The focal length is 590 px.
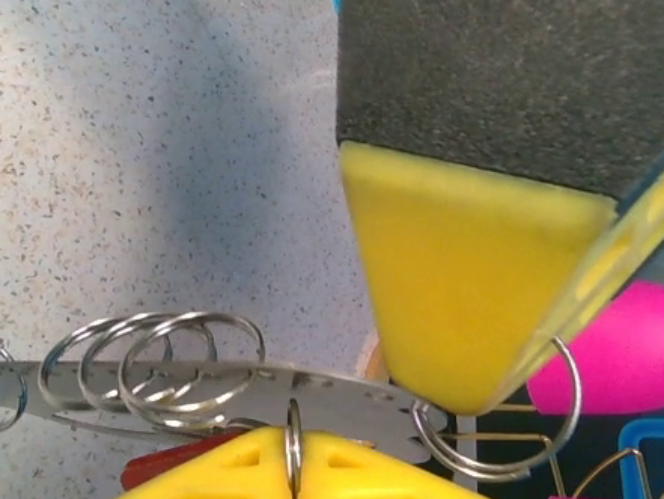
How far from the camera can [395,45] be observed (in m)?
0.079

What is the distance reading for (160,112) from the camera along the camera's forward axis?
327 millimetres

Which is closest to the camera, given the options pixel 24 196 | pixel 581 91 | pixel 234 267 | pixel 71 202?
pixel 581 91

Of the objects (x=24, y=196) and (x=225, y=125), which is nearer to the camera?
(x=24, y=196)

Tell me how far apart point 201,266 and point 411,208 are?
27.7 centimetres

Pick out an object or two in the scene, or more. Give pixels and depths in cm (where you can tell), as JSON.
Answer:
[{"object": "red tag", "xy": [188, 453]}, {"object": "keys", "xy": [294, 450], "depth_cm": 8.2}, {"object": "keyring", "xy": [161, 356]}]

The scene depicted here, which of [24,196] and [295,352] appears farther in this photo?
[295,352]

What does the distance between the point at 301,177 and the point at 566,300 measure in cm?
37.7

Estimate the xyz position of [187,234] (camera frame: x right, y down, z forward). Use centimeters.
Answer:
(-8.3, -0.9, 33.2)

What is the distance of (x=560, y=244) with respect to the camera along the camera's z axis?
66 millimetres

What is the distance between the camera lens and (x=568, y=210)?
65mm

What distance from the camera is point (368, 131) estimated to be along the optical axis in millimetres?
78

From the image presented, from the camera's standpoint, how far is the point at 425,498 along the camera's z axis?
0.071 metres

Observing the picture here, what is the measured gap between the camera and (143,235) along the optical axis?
30.4cm

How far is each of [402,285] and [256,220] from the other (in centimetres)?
31.3

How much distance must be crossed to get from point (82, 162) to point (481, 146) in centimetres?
25.0

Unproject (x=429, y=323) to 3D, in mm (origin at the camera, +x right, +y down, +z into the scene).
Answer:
(13, 10, 82)

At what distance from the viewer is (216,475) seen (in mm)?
75
